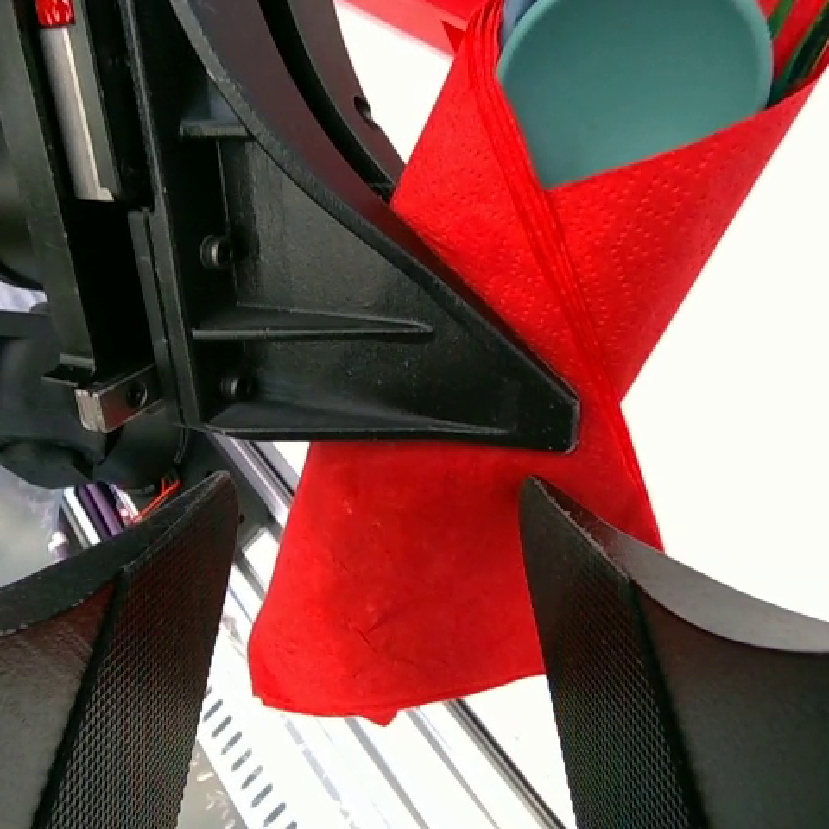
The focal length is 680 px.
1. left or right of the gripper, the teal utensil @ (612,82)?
right
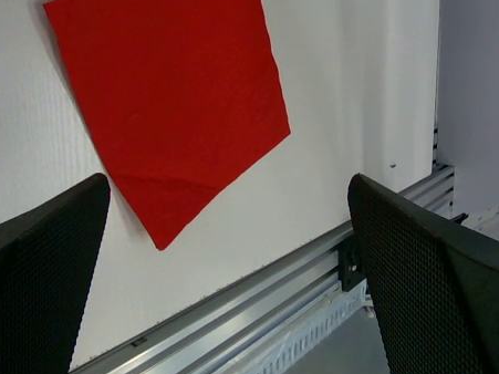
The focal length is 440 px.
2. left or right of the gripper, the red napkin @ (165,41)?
left
